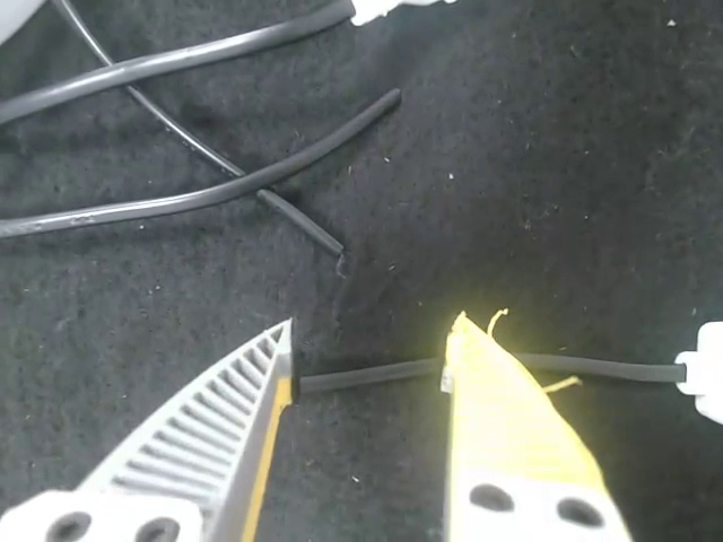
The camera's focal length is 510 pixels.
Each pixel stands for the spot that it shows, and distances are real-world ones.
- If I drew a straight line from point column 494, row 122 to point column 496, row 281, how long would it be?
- 4.7 cm
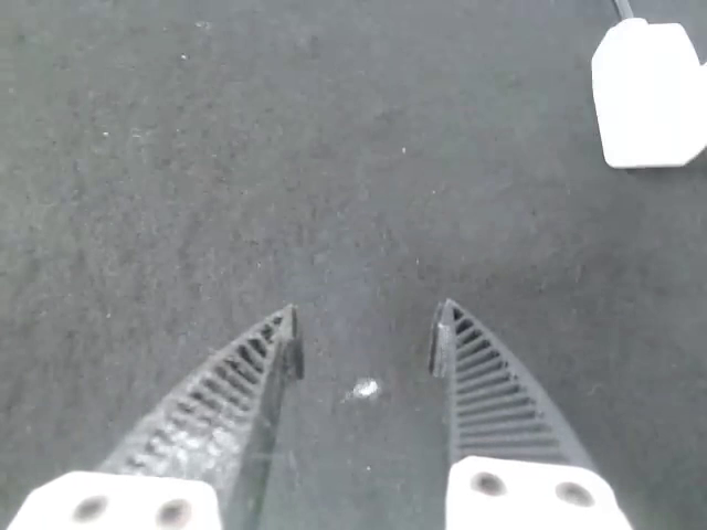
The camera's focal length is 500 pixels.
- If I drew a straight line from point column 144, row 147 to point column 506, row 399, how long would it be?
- 17.4 cm
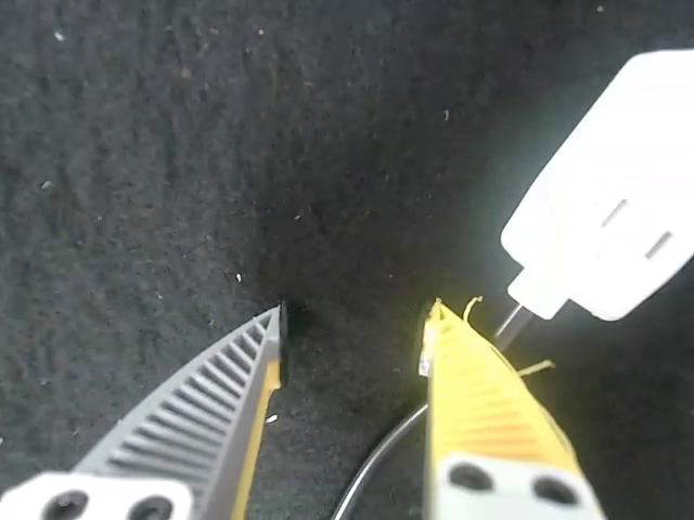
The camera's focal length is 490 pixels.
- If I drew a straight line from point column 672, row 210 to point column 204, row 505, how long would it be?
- 9.6 cm
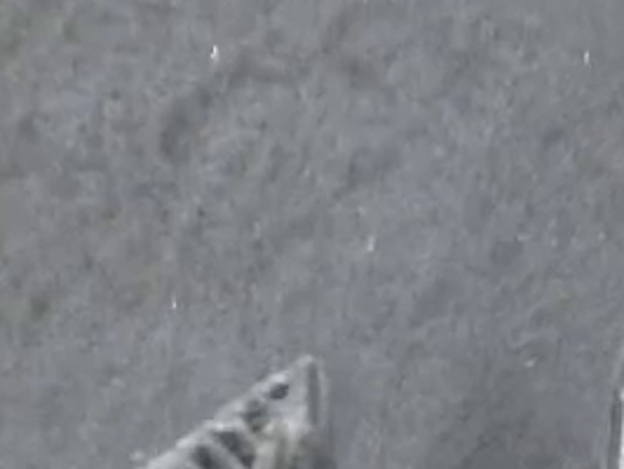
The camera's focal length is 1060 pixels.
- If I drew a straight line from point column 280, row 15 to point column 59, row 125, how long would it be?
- 3.9 cm
